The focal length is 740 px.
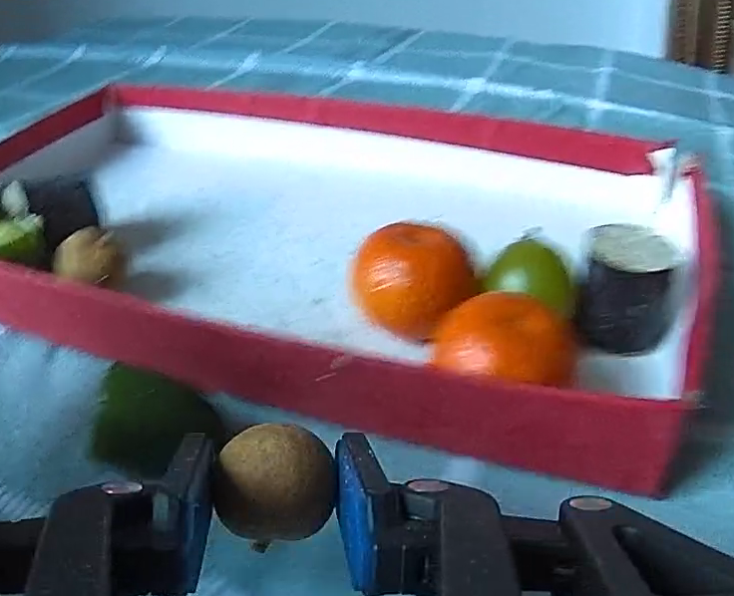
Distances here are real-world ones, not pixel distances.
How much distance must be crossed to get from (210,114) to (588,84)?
0.292 m

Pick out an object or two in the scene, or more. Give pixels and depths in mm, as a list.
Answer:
- shallow red box (381,399): 202 mm
- small round brown fruit (276,480): 116 mm
- blurred green fruit (149,416): 189 mm

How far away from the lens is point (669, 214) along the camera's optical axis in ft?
1.042

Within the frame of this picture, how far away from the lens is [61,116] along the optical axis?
36.8 cm

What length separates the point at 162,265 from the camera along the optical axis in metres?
0.293

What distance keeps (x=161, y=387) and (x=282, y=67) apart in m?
0.411

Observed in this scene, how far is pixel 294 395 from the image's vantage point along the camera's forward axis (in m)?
0.213

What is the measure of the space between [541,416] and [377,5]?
77.6cm

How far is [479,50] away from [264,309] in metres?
0.414

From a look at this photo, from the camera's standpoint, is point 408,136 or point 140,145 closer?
point 408,136

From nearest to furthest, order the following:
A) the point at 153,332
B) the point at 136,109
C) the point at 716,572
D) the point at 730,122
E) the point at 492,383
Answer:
the point at 716,572
the point at 492,383
the point at 153,332
the point at 136,109
the point at 730,122

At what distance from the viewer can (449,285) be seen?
0.790 ft

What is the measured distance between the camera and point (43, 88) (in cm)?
52.8

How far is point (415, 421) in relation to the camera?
0.668ft

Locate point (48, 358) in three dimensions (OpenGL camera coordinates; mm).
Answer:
(-110, -22, -243)

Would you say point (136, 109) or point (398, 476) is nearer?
point (398, 476)

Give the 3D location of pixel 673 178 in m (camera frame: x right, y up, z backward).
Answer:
(0.143, 0.053, -0.322)

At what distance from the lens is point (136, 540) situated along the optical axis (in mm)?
89
